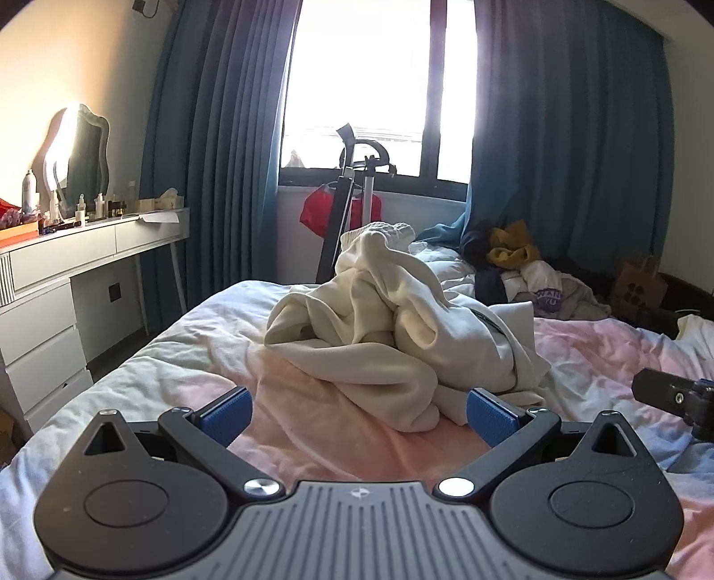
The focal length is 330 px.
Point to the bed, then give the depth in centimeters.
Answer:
[147, 357], 39.1 centimeters

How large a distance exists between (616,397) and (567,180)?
1.425 meters

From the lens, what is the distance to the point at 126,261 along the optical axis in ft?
4.837

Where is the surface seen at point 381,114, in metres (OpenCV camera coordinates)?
(0.120, -1.075, 1.590)

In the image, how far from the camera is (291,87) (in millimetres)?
1525

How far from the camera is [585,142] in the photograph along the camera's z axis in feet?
4.301

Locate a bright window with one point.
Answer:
[366,80]

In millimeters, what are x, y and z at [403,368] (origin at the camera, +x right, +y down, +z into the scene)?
(46, 60, 348)

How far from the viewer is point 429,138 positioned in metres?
1.595

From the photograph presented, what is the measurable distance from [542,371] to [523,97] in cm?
152.4

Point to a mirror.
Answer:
(85, 152)

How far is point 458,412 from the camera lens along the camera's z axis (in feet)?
1.183

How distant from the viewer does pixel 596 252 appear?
1487 mm

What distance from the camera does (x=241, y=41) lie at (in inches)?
50.14

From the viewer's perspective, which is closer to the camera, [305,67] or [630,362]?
[630,362]

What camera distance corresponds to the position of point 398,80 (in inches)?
59.63

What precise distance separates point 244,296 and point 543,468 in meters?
0.599

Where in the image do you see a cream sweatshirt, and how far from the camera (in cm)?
[379,321], 39.1 cm

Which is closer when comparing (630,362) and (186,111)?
(630,362)

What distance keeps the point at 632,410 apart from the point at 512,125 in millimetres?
1417
